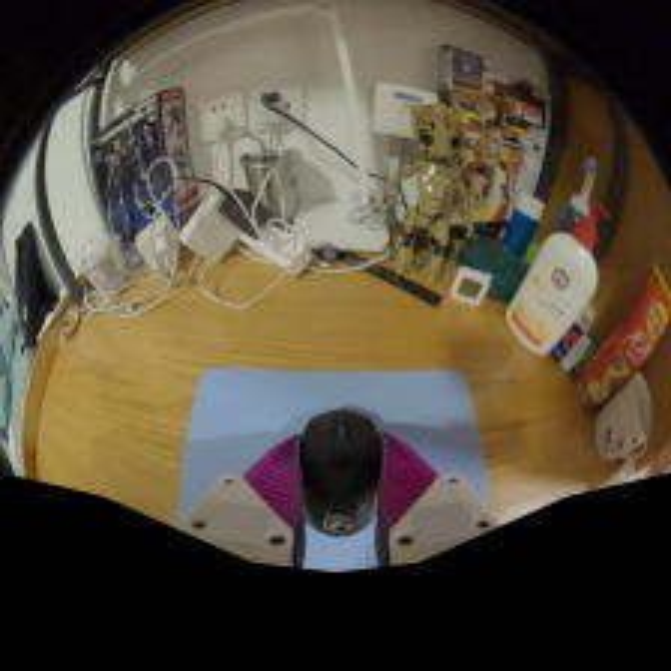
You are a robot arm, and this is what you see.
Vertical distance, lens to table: 0.216 m
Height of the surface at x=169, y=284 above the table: 0.000 m
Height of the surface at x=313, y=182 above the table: 0.063 m
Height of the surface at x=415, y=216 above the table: 0.072 m
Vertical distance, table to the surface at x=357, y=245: 0.017 m
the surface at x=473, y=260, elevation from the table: 0.037 m
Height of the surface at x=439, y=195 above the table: 0.102 m
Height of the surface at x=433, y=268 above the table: 0.018 m
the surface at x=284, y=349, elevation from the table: 0.000 m
